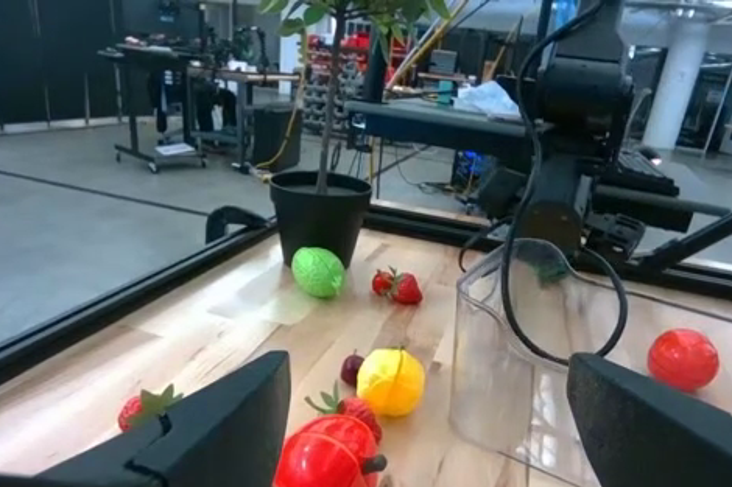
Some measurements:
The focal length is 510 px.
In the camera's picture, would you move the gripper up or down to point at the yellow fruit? Down
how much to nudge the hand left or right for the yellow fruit Left 0.8 cm
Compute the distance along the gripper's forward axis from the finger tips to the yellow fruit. 22.1 cm
